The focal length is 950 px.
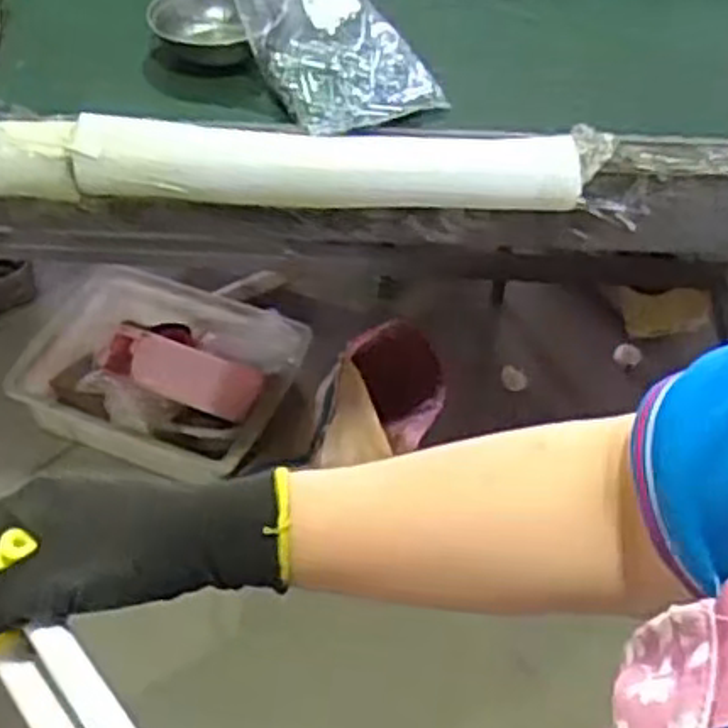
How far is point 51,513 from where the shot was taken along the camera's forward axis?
424 millimetres

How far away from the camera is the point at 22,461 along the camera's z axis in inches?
71.04

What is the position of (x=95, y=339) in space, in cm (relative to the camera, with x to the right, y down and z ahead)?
(-48.1, -4.6, 168.2)

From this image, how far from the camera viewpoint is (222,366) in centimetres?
166.3

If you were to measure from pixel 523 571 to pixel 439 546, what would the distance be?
37 mm

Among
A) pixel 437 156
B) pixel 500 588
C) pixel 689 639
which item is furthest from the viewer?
pixel 437 156

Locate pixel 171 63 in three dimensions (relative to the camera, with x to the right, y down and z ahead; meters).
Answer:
(-0.214, -0.333, 1.027)

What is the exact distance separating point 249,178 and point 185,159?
0.066 m

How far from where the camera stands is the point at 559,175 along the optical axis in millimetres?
932

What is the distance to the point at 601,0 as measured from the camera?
1239 millimetres

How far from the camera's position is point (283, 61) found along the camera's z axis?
979mm

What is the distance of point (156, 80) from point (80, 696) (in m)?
0.757

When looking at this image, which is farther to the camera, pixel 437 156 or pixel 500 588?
pixel 437 156

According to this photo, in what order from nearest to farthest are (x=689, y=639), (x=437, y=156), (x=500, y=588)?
(x=689, y=639)
(x=500, y=588)
(x=437, y=156)

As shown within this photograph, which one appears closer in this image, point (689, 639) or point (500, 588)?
point (689, 639)

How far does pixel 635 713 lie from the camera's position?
0.263 m

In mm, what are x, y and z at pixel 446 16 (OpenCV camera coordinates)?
(102, -441, 1185)

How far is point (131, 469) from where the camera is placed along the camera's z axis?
177.8 centimetres

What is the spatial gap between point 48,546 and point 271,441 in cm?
127.1

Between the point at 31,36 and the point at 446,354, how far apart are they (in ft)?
3.901

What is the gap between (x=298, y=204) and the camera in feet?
3.075

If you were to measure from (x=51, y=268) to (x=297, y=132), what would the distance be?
109.9cm
